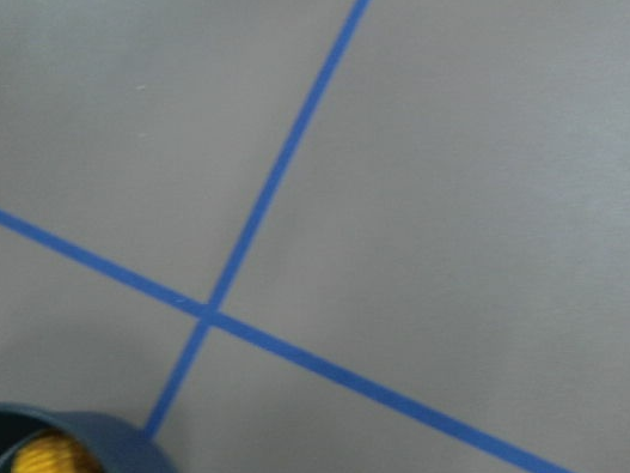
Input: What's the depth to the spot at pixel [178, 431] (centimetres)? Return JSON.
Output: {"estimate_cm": 34.8}
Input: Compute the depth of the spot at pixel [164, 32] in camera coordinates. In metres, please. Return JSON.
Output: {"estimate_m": 0.435}
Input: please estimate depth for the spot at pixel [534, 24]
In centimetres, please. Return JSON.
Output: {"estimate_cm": 38.8}
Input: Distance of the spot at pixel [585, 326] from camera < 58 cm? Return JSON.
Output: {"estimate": true}
